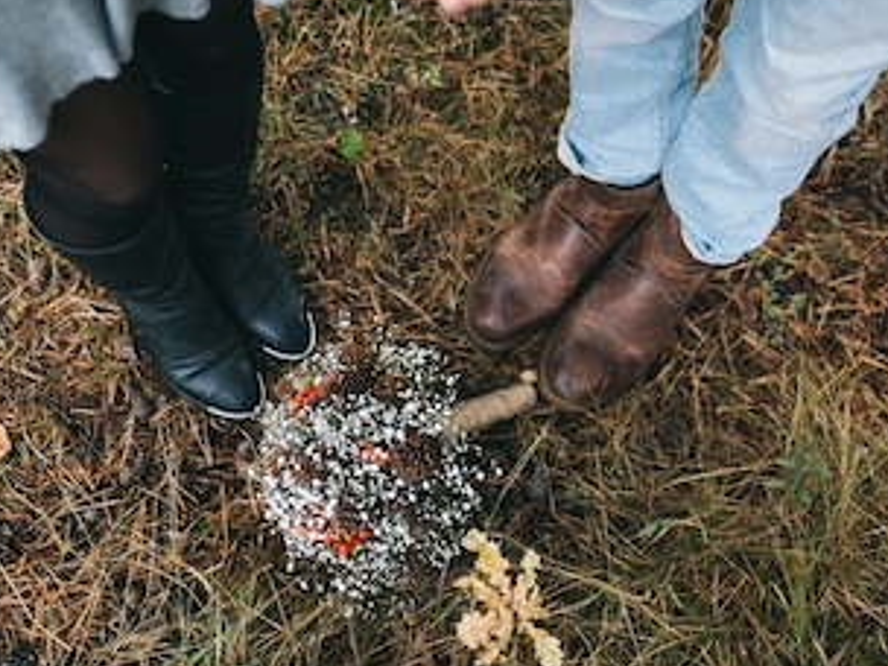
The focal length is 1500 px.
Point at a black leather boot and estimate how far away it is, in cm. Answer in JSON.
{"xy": [226, 217], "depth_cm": 153.0}
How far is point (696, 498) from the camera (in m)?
1.618
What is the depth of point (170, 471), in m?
1.641
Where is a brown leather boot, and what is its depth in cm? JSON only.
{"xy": [623, 316], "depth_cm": 159.6}
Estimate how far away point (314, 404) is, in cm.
164.1
